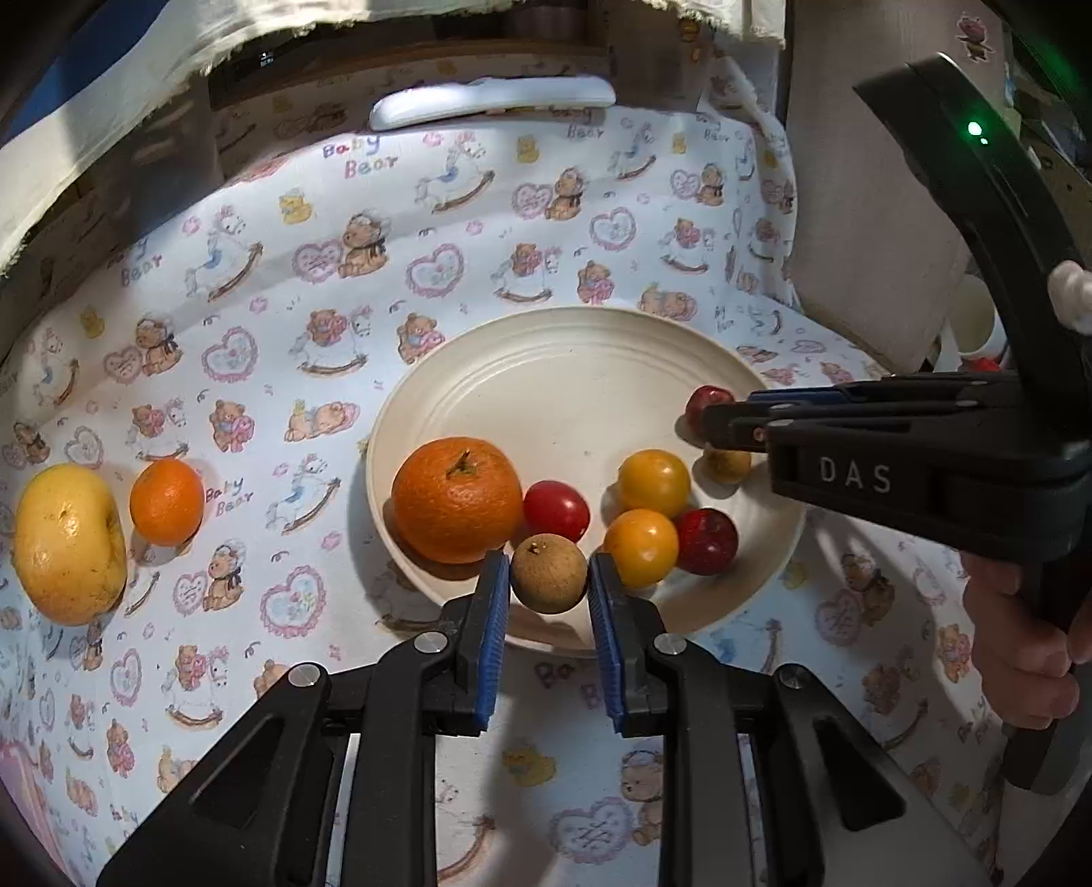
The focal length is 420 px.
Hey, can you tell me whether the brown round fruit seen at x=547, y=565 is closer to the camera or farther from it than the cream plate seen at x=574, y=389? Answer: closer
Does the brown round fruit seen at x=547, y=565 need to move down or up in the image so that it reaches the cream plate seen at x=574, y=389? Answer: up
How must the cream plate seen at x=574, y=389 translate in the camera frame (left/right, up/down, forward/back) to arrive where the small orange seen at x=456, y=497 is? (in mm) Roughly is fine. Answer: left by 45mm, then down by 49mm, then back by 84mm
Compared with 20mm, is the small orange seen at x=456, y=497 wider? Yes or no? Answer: yes
